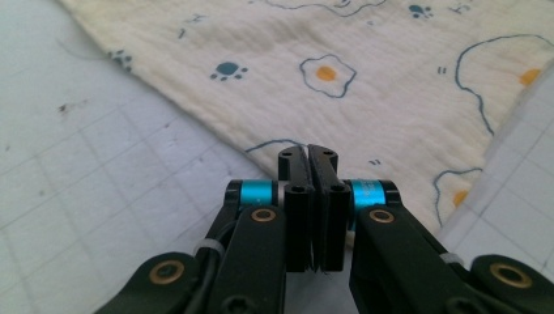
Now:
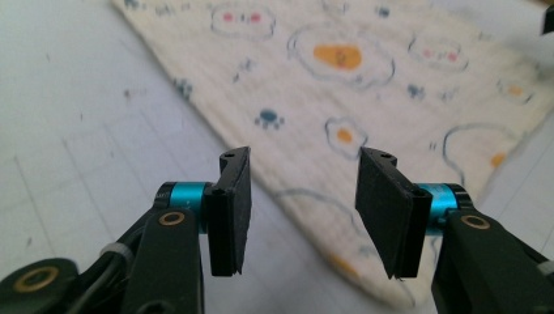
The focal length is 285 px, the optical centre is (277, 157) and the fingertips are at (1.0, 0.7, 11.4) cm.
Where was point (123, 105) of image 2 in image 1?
[58, 123]
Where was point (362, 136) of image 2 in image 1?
[349, 72]
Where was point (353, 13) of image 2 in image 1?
out of view
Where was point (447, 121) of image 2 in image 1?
[462, 38]
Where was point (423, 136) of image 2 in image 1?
[430, 61]
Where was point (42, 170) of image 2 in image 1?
out of view
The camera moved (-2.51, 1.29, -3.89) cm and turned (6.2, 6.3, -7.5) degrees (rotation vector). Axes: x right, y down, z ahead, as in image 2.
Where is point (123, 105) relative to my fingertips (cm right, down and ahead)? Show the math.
Match in image 1: (58, 123)
Lens distortion: small
With the camera's turn undone = (58, 123) rotated by (-6.2, -6.3, 7.5) degrees = (12, 119)
Shift in x = 12 - 123 = -111 px
Pixels from centre = 12 - 277 = -265 px
Depth = (focal length · move right - pixels from centre · move ahead) / shift = (285 · (-2.51) - (-265) · (-3.89)) / (-111) = (-715.35 - 1030.85) / (-111) = -1746.2 / (-111) = 15.7 cm
Right of the camera = (x - centre x) · depth / focal length = (123 - 277) · 15.7 / 285 = -8.5 cm
Down from the camera = (y - centre y) · depth / focal length = (105 - 157) · 15.7 / 285 = -2.9 cm
From the fingertips = (right, down, depth) - fingertips = (-8.5, -2.9, 15.7) - (1.0, 0.7, 11.4) = (-9.5, -3.6, 4.3) cm
Between the fingers? no
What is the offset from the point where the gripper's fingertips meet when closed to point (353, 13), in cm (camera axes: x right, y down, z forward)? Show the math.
Match in image 1: out of view, so can't triangulate
Depth ≈ 27.3 cm
Right of the camera ≈ 7.4 cm
Down from the camera ≈ -13.9 cm
From the fingertips = (right, down, depth) - fingertips = (7.4, -13.9, 27.3) - (1.0, 0.7, 11.4) = (6.4, -14.6, 15.9) cm
Between the fingers? no
